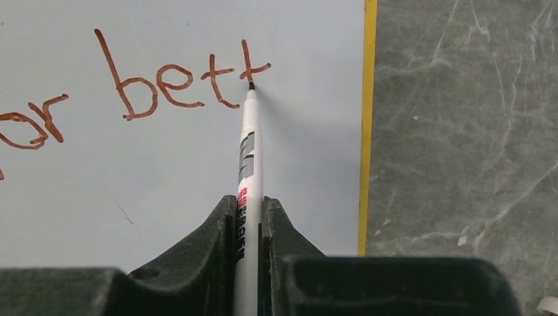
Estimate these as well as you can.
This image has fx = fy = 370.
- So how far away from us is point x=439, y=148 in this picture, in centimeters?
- ~39.0 cm
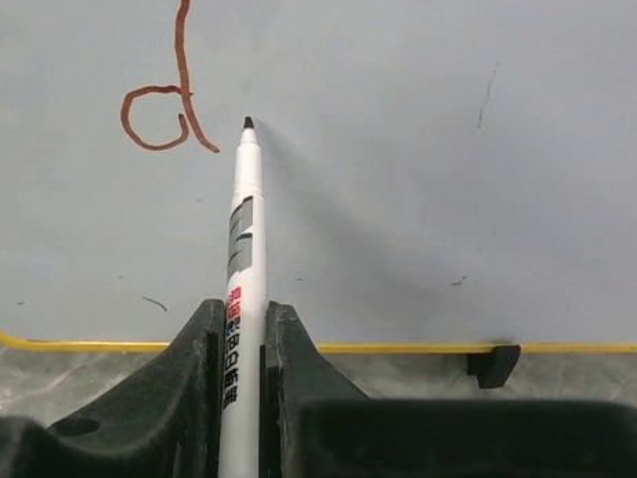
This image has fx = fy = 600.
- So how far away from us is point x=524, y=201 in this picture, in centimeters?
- ~24.0 cm
